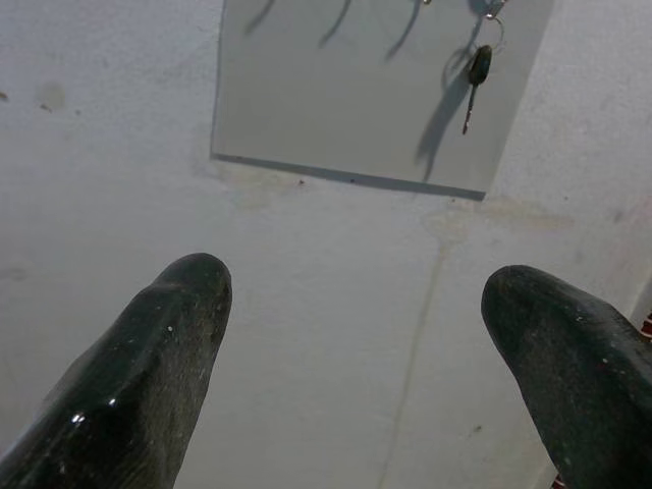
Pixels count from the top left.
[request] Depth of the surface at [395, 302] from the viewer?
[reply] That's 49.8 centimetres.
[request] Depth of the surface at [421, 222] from the viewer?
[reply] That's 45.7 centimetres.
[request] Depth of the surface at [582, 113] from the viewer?
[reply] That's 42.9 centimetres.
[request] Depth of the surface at [520, 288] from the viewer?
[reply] That's 8.9 centimetres.
[request] Depth of the surface at [585, 18] from the viewer?
[reply] That's 39.3 centimetres.
[request] Depth of the surface at [90, 41] from the viewer?
[reply] That's 35.5 centimetres.
